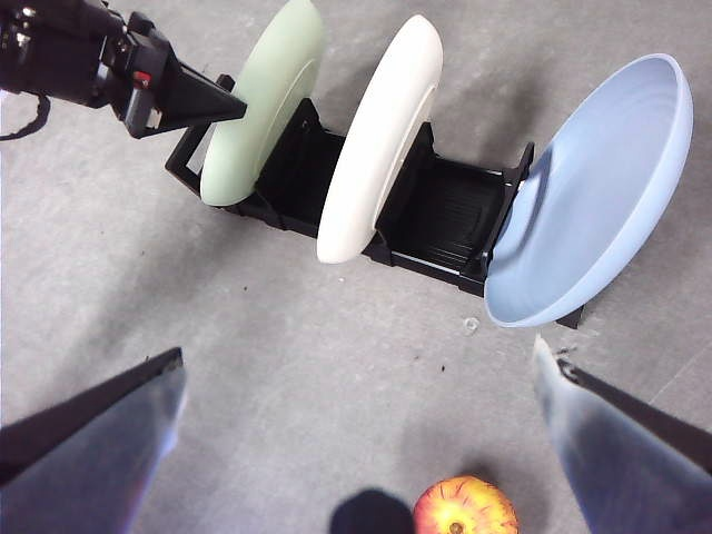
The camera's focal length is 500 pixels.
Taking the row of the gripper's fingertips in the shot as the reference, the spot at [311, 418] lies below it.
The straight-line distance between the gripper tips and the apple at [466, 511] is 72 mm.
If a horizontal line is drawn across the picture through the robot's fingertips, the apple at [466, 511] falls below it.
